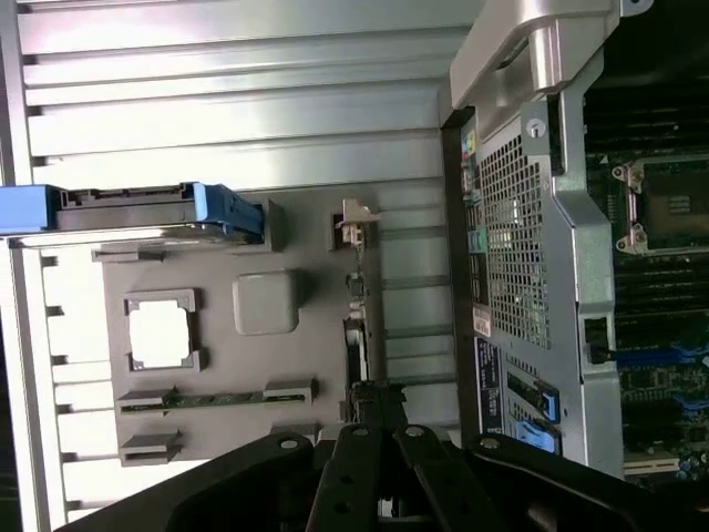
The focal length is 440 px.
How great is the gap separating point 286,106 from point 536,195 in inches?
8.52

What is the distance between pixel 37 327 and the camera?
13.75 inches

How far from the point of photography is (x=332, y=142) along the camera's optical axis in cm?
34.7

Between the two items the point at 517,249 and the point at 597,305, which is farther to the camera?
the point at 517,249

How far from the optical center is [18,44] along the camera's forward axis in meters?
0.349

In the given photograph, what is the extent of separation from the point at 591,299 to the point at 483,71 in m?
0.138

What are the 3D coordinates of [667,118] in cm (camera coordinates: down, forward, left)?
(-11.9, 33.4, -24.3)

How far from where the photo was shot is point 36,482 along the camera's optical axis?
350 millimetres

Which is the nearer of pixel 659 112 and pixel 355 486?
pixel 355 486

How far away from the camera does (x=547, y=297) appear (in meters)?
0.212

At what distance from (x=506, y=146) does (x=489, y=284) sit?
9.4 centimetres

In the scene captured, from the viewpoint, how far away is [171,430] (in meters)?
0.341

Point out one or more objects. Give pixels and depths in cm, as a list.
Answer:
- gpu (357, 321): 27.8 cm
- grey fixture tray (316, 334): 34.4 cm
- silver hard drive (145, 204): 19.3 cm
- thin green memory stick (216, 397): 33.6 cm
- green motherboard (654, 288): 33.6 cm
- ribbed metal table (223, 100): 34.7 cm

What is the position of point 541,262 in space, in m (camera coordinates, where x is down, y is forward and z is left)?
(-0.005, 0.217, -0.094)

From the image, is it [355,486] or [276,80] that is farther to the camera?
[276,80]

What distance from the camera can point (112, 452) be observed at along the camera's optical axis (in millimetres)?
353

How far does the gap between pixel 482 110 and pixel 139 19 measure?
0.923ft

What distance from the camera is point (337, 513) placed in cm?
7.3
